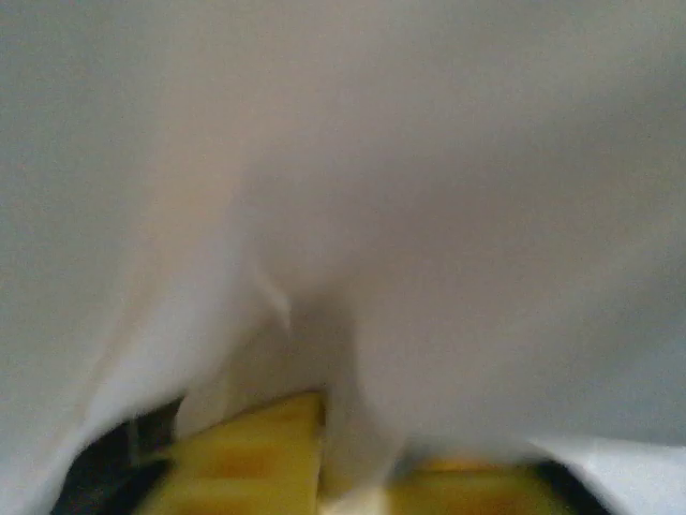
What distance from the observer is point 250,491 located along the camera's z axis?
0.059 meters

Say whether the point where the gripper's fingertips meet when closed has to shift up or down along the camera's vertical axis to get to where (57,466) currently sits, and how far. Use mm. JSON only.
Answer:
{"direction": "down", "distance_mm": 40}

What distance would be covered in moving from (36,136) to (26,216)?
3.3 centimetres

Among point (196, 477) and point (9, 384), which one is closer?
point (196, 477)

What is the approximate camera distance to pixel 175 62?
0.617 feet

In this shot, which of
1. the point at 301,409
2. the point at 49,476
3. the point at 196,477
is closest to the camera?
the point at 196,477

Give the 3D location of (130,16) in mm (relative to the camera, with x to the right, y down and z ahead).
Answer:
(-96, -108, 188)

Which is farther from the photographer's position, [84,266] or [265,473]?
[84,266]

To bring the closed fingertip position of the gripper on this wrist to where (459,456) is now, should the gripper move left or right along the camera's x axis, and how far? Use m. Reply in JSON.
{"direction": "right", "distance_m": 0.018}

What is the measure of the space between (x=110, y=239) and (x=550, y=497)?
170 mm

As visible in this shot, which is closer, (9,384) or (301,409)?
(301,409)

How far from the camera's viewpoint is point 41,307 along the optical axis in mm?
158

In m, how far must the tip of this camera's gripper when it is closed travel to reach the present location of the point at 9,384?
0.136

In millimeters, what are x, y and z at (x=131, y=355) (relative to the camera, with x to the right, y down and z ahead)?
(-80, 37, 159)

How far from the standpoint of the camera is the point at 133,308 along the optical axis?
0.165m

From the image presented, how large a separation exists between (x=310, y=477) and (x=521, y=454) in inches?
1.30

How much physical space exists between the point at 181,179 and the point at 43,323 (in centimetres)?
7.6

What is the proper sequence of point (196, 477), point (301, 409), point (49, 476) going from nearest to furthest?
point (196, 477) < point (301, 409) < point (49, 476)

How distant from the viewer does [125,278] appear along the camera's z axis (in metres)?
0.168

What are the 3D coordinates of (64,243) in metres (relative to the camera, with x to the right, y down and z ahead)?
(-0.109, -0.005, 0.163)

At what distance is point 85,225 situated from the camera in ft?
0.547

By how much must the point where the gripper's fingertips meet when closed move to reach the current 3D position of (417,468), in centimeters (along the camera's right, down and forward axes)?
(1.0, -0.3, -3.0)

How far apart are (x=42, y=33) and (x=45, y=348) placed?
130 millimetres

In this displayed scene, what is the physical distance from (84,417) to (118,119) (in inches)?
4.72

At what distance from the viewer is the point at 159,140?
180 mm

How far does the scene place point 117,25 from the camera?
185 millimetres

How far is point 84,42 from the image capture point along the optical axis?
18.0 cm
